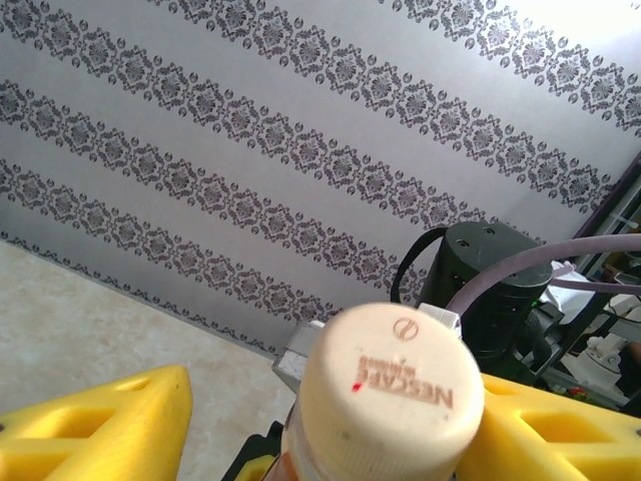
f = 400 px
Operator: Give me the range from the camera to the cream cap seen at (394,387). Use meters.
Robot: 0.065 m
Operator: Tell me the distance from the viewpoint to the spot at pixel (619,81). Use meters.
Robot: 0.570 m
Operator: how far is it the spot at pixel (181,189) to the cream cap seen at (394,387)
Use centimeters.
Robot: 65.7 cm
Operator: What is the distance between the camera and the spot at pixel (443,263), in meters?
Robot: 0.208 m
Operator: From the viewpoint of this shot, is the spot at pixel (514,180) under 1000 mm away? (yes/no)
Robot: yes
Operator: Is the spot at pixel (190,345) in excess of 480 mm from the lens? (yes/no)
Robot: yes
